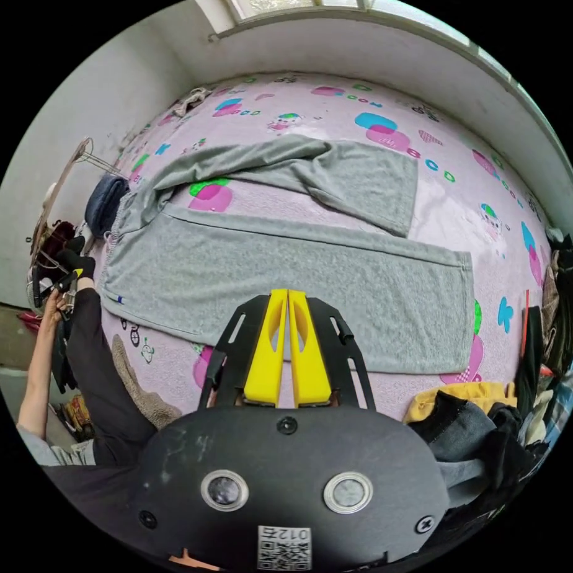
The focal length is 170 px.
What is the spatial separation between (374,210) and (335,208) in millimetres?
65

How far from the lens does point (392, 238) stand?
233 mm

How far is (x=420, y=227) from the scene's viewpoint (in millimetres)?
234

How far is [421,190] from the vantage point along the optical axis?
0.804 ft

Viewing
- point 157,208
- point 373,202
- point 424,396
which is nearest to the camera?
point 424,396

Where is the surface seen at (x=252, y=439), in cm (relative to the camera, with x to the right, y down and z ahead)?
(-1.0, 4.4, 3.8)

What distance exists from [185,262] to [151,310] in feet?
0.41

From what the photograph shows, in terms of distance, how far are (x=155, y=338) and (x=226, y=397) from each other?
0.33m

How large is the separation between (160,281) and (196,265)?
0.318ft

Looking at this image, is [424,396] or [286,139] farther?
[286,139]

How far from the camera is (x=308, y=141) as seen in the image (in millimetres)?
289

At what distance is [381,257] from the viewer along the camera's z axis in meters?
0.23

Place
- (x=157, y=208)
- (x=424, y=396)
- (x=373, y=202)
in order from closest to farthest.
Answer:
(x=424, y=396) < (x=373, y=202) < (x=157, y=208)

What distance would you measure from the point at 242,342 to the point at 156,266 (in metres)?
0.35

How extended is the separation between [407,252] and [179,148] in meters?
0.70

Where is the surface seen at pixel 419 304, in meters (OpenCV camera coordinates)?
(0.193, 0.026, 0.210)

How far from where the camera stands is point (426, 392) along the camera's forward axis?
0.604 feet

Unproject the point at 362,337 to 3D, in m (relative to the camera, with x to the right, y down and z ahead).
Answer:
(0.103, 0.069, 0.217)

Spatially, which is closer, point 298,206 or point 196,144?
point 298,206

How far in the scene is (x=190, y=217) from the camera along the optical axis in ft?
1.02

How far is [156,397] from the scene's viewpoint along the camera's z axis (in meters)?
0.24

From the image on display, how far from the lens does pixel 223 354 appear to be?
7.1 cm

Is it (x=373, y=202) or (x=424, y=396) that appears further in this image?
(x=373, y=202)
